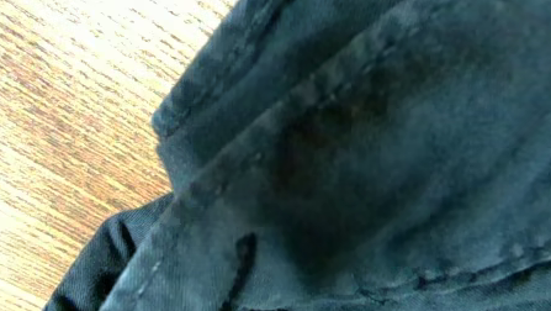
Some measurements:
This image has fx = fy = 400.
point 310,280 depth (from camera) - 9.3 centimetres
depth reading for point 178,85 - 8.0 centimetres
point 222,54 z-depth - 7.9 centimetres
depth at point 464,133 - 8.4 centimetres
point 319,61 z-depth - 8.0 centimetres
range to point 111,215 - 9.2 centimetres
